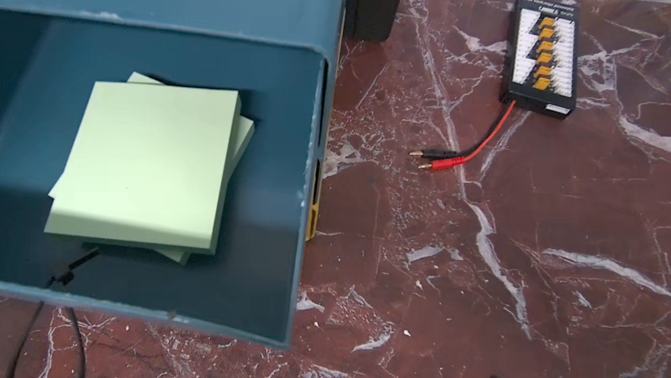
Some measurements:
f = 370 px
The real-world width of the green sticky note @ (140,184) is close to 7.5 cm.
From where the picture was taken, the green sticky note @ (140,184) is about 17.2 cm away.
